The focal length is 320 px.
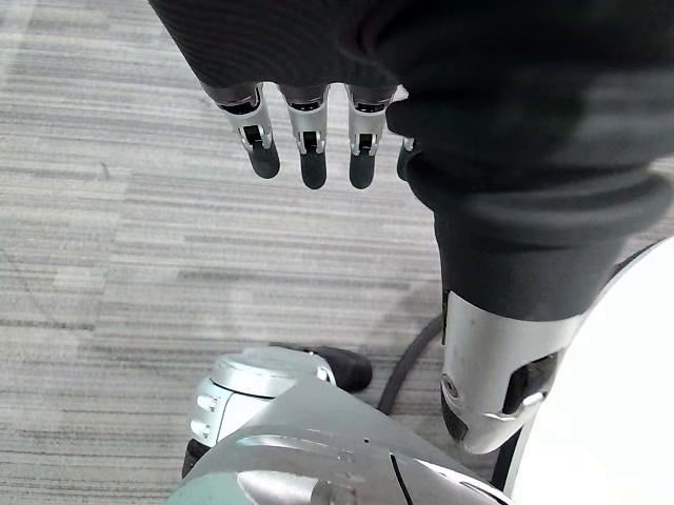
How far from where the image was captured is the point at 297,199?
0.641 m

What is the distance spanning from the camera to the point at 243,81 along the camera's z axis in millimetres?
90

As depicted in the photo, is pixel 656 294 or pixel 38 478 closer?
pixel 656 294

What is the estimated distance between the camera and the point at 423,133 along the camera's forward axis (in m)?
0.065

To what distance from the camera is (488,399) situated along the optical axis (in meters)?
0.091

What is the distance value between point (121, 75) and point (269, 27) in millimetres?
844

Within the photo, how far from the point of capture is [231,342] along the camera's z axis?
0.554 meters

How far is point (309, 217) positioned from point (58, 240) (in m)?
0.456

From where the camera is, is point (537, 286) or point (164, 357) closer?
point (537, 286)

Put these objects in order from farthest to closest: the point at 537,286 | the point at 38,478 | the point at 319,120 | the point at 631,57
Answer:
the point at 38,478 > the point at 319,120 > the point at 537,286 > the point at 631,57

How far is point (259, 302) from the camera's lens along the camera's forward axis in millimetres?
577

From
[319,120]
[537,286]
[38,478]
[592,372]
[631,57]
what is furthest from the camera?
[38,478]

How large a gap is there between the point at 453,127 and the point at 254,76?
61 millimetres

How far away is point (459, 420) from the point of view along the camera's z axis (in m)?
0.102

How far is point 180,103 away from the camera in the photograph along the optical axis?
2.218 ft

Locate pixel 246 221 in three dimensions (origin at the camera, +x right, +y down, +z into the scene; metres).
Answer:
(-0.193, -0.079, 0.618)

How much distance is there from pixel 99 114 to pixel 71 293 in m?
0.371

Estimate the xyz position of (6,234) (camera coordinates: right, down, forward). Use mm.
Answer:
(-616, -51, 569)

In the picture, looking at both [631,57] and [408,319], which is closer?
[631,57]

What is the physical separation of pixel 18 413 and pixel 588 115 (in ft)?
2.529

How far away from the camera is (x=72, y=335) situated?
53.8 cm

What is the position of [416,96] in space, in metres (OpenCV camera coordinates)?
(0.014, -0.034, 0.065)

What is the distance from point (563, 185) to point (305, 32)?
0.062m
